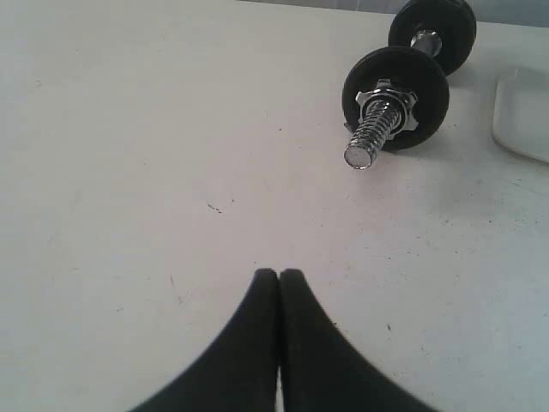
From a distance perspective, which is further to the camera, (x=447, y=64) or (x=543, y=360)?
(x=447, y=64)

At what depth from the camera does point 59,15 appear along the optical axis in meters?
0.557

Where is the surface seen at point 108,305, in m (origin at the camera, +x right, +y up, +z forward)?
(-0.094, -0.068, 0.244)

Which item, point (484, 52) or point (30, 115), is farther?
point (484, 52)

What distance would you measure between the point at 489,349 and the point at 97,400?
0.705 feet

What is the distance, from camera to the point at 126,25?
1.801 feet

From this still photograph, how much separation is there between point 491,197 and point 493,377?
16.7cm

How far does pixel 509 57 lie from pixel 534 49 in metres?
0.066

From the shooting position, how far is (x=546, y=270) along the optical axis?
30.1 cm

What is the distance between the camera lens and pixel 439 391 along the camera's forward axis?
0.740 feet

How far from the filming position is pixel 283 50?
53.3 centimetres

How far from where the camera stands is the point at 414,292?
0.274m

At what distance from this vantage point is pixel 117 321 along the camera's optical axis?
0.238 meters

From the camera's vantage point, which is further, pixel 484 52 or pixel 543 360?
pixel 484 52

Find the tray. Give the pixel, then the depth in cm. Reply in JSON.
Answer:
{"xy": [523, 116], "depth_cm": 45.1}

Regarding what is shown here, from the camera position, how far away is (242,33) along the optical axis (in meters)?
0.562

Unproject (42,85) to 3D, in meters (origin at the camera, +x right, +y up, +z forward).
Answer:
(-0.229, 0.101, 0.424)

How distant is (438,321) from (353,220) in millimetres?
92
